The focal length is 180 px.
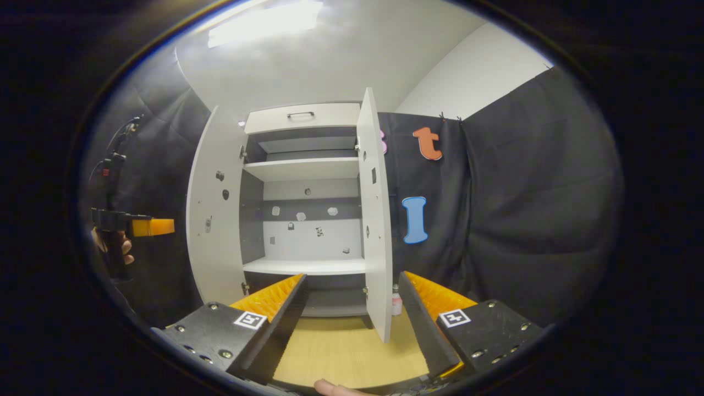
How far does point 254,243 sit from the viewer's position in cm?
74.7

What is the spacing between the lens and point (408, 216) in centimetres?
101.7

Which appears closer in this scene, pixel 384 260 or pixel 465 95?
pixel 384 260

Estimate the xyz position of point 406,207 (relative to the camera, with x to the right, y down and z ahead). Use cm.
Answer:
(32.2, 3.3, 102.2)

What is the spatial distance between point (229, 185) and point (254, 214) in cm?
26.1

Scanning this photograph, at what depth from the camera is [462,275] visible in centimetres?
98.8

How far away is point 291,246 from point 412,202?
2.466 feet

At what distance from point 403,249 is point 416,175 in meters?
0.528

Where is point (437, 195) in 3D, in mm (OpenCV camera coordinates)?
(550, -49, 1054)

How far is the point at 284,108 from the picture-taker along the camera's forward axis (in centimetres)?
64.1

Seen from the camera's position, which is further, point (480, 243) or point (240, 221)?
point (480, 243)

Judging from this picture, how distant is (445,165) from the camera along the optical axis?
41.82 inches

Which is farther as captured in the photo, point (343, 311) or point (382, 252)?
point (343, 311)

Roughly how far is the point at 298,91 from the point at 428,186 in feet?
7.424

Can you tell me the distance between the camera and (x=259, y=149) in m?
0.810

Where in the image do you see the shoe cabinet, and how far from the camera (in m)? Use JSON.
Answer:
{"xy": [302, 165], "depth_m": 0.698}

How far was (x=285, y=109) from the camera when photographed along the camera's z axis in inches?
25.22

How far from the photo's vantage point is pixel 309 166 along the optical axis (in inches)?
28.54
